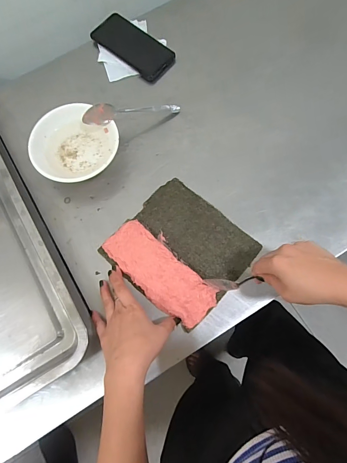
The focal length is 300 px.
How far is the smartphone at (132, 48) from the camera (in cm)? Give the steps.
Edges: (102, 22), (167, 71)
Actual size across the line of sight ≈ 16.1 cm
Apparent size = √((167 − 102)² + (71 − 22)²) = 81 px
Distance from the camera = focal length × actual size ÷ apparent size = 300 × 16.1 ÷ 81 = 59.6 cm
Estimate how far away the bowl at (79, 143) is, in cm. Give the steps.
Edges: (27, 143), (119, 143)
Actual size across the line of sight ≈ 15.5 cm
Apparent size = 119 − 27 = 92 px
Distance from the camera = focal length × actual size ÷ apparent size = 300 × 15.5 ÷ 92 = 50.5 cm
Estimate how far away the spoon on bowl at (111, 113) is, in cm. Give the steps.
Edges: (83, 114), (177, 114)
Actual size across the line of sight ≈ 16.5 cm
Apparent size = 177 − 83 = 94 px
Distance from the camera = focal length × actual size ÷ apparent size = 300 × 16.5 ÷ 94 = 52.7 cm
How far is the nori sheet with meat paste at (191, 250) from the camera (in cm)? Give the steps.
Edges: (127, 220), (219, 300)
Actual size across the line of sight ≈ 19.3 cm
Apparent size = √((219 − 127)² + (300 − 220)²) = 122 px
Distance from the camera = focal length × actual size ÷ apparent size = 300 × 19.3 ÷ 122 = 47.5 cm
